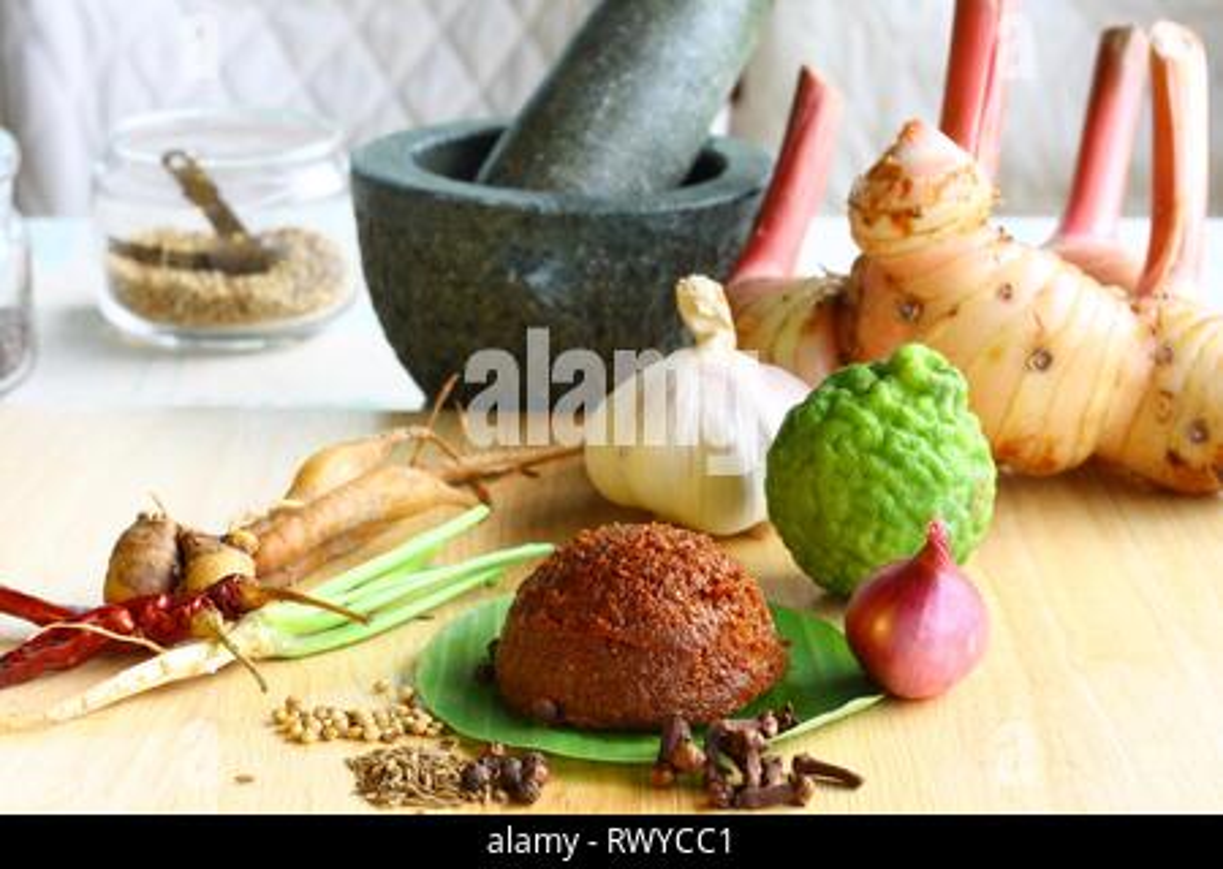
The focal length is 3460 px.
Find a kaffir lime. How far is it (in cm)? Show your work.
Position in the image: (879, 468)
Endpoints: (792, 549), (966, 386)
Apparent size = √((966 − 792)² + (549 − 386)²) = 238 px
Real size ≈ 6.2 cm
Distance = focal length × real size / apparent size = 3460 × 6.2 / 238 = 90.1 cm
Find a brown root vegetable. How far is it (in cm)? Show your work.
Position in the image: (351, 511)
Endpoints: (256, 552), (463, 490)
Apparent size = √((463 − 256)² + (552 − 490)²) = 216 px
Real size ≈ 5.9 cm
Distance = focal length × real size / apparent size = 3460 × 5.9 / 216 = 94.5 cm
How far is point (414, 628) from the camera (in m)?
0.905
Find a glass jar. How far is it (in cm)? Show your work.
Position in the image: (197, 245)
Endpoints: (99, 234), (351, 224)
Apparent size = √((351 − 99)² + (234 − 224)²) = 252 px
Real size ≈ 8.5 cm
Distance = focal length × real size / apparent size = 3460 × 8.5 / 252 = 116.7 cm
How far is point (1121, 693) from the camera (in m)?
0.866
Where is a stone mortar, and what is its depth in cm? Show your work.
Position in the image: (534, 253)
Endpoints: (365, 259), (746, 237)
Apparent size = √((746 − 365)² + (259 − 237)²) = 382 px
Real size ≈ 11.4 cm
Distance = focal length × real size / apparent size = 3460 × 11.4 / 382 = 103.3 cm
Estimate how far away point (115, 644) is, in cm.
88.1
